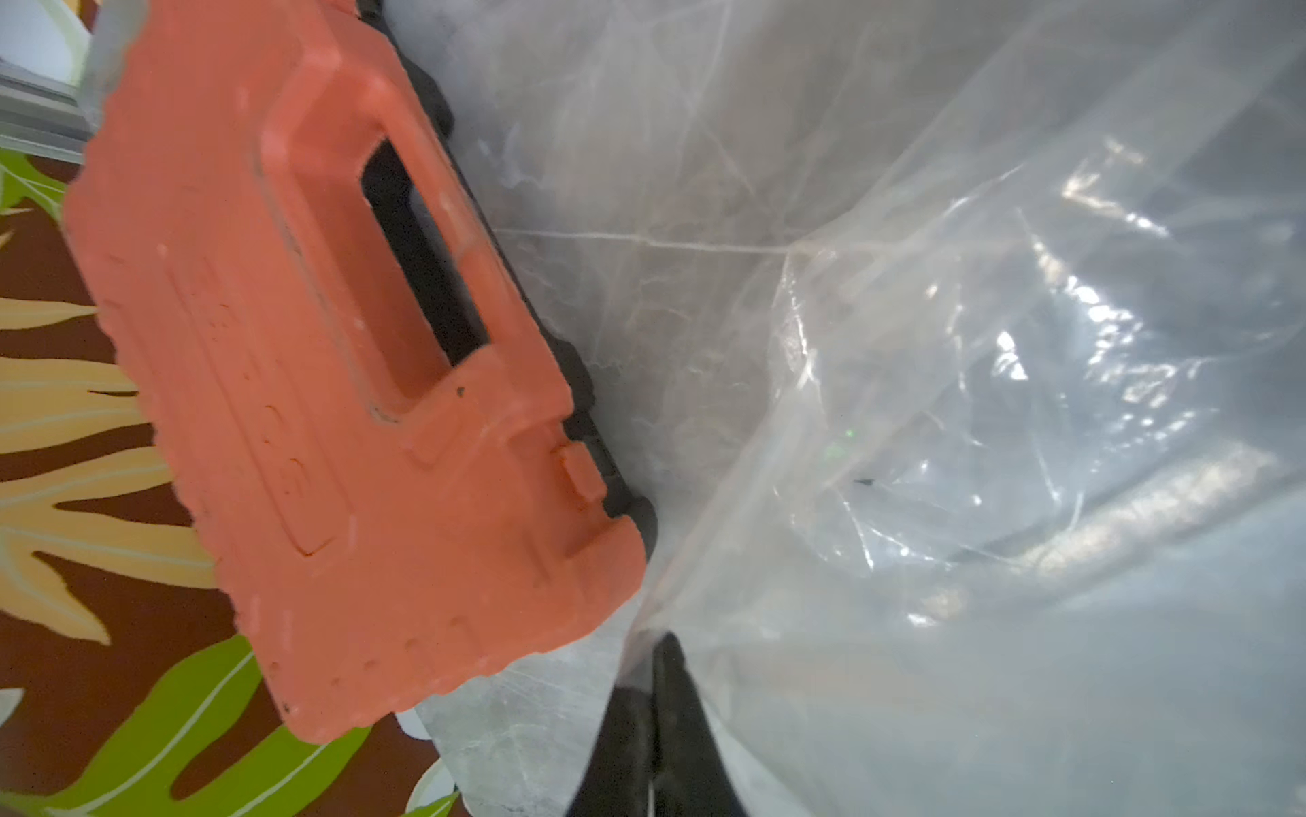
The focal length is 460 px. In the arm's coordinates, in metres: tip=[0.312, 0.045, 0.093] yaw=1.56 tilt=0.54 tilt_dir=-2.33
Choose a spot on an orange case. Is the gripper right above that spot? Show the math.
Orange case: at (392, 491)
Going straight down, the gripper lands at: (738, 526)
Error right in the image ~ -0.104 m
Error up in the image ~ 0.017 m
Image right, in the arm's axes = (cos(yaw), sin(yaw)) = (cos(1.56), sin(1.56)) = (0.011, 1.000)
Image up, in the arm's axes = (-sin(yaw), cos(yaw)) = (-1.000, 0.011)
Move = error right * image right + error up * image up = -0.104 * (0.011, 1.000) + 0.017 * (-1.000, 0.011) = (-0.018, -0.104) m
New position = tip + move = (0.312, 0.045) + (-0.018, -0.104) = (0.294, -0.059) m
Distance to move = sqrt((-0.018)**2 + (-0.104)**2) = 0.106 m
Lined up (within 0.02 m)? 0.106 >= 0.02, so no
